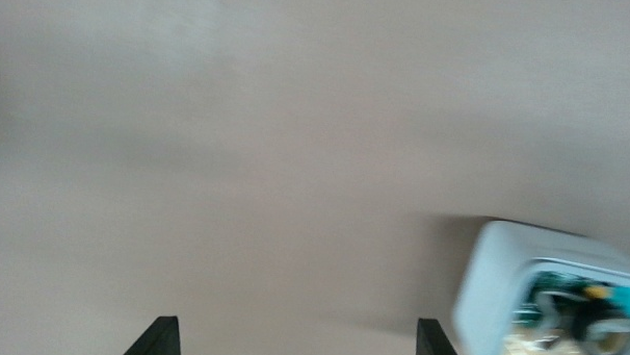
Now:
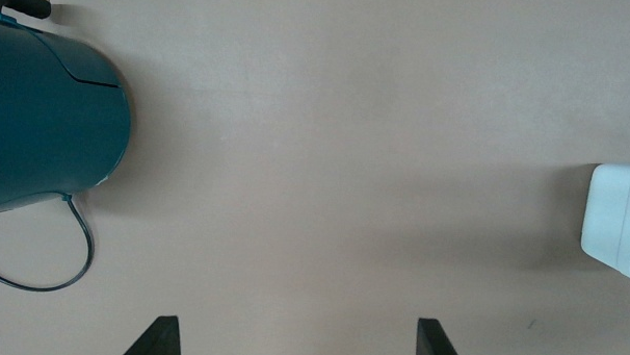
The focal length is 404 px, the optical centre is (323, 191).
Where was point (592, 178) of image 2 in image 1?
[479, 234]
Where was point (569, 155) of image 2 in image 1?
[458, 198]
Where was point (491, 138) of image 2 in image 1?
[357, 162]
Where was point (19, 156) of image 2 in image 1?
out of view
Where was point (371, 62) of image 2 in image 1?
[204, 38]
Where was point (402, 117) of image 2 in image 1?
[242, 117]
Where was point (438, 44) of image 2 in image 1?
[295, 23]
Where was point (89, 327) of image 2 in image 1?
out of view
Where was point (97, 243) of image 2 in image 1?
out of view
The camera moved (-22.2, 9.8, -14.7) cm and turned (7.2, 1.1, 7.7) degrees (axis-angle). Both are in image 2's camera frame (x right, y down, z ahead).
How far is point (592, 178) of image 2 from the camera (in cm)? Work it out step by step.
Same point in image 1: (479, 234)
Lens distortion: small
With the camera's turn undone = (479, 234) rotated by (-7.2, -1.1, -7.7) degrees = (481, 264)
Parallax in x = 481 - 592 = -111 px
Pixels from centre = 481 - 323 = 158 px
Depth = (focal length * move right - pixels from centre * move ahead) / parallax = (404 * (-22.2) - 158 * (-14.7)) / (-111) = (-8968.8 - (-2322.6)) / (-111) = -6646.2 / (-111) = 59.9 cm
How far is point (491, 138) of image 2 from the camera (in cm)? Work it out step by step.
Same point in image 1: (357, 162)
Lens distortion: small
With the camera's turn undone = (357, 162) rotated by (-7.2, -1.1, -7.7) degrees = (348, 209)
Parallax in x = 348 - 491 = -143 px
Pixels from centre = 348 - 323 = 25 px
Depth = (focal length * move right - pixels from centre * move ahead) / parallax = (404 * (-22.2) - 25 * (-14.7)) / (-143) = (-8968.8 - (-367.5)) / (-143) = -8601.3 / (-143) = 60.1 cm
